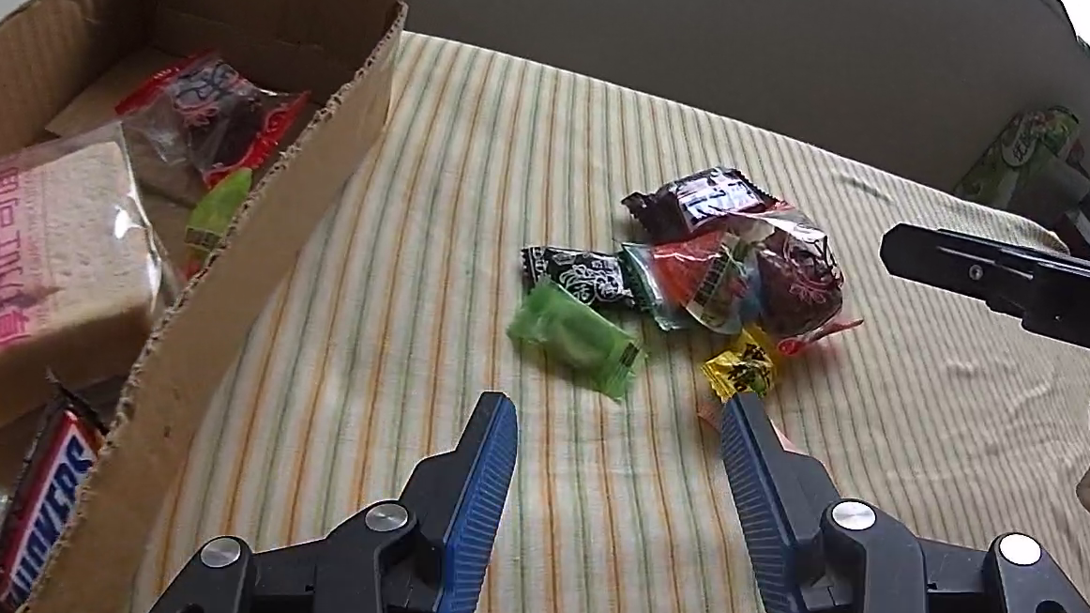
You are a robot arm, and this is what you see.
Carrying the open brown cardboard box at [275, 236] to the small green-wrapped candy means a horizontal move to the right in the frame.
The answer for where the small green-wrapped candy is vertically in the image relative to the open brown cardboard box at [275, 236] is down.
